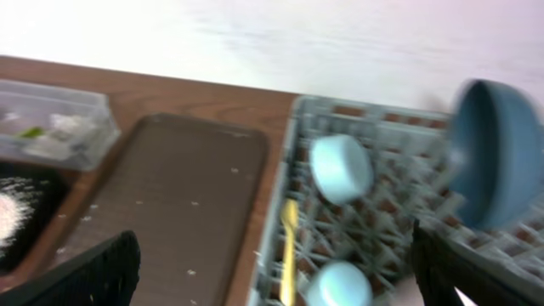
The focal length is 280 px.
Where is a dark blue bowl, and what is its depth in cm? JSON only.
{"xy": [478, 160], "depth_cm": 42.2}
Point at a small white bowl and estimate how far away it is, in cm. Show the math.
Pixel: (341, 166)
Edge pixels: (333, 136), (349, 201)
Span in the image = sqrt((349 - 333)**2 + (201 - 136)**2) = 67 px
Real span ~ 10.5 cm
Depth = focal length * real span / span in the image = 280 * 10.5 / 67 = 43.9 cm
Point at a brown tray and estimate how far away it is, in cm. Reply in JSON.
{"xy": [176, 192], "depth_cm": 51.3}
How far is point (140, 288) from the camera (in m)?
0.415
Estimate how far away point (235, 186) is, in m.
0.519
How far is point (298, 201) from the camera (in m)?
0.493
